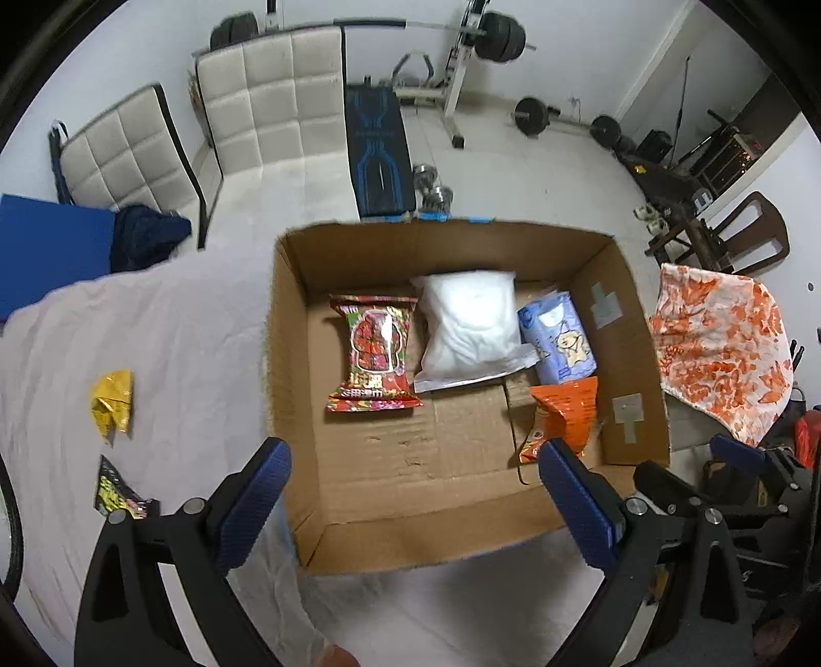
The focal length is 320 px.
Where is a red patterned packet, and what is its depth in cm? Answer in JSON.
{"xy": [374, 353], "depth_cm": 27.7}
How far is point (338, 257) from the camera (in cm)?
26.7
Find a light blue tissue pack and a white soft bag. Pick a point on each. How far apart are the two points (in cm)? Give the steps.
Light blue tissue pack: pixel (556, 333), depth ≈ 30.8 cm
White soft bag: pixel (470, 325), depth ≈ 27.5 cm
Gap across the image ≈ 10.2 cm
Depth gap = 30.8 − 27.5 = 3.3 cm
Distance = √(gap across the image² + depth gap²) = √(10.2² + 3.3²) = 10.7 cm
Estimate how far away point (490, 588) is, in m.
0.253
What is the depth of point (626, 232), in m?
1.487
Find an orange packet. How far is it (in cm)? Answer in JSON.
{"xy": [561, 415], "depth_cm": 26.0}
